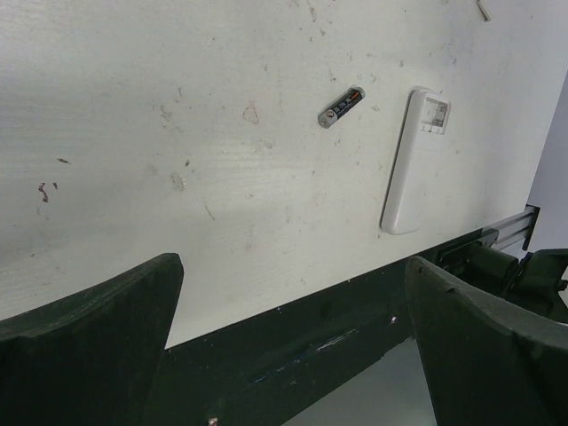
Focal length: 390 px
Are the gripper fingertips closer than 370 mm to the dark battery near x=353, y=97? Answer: Yes
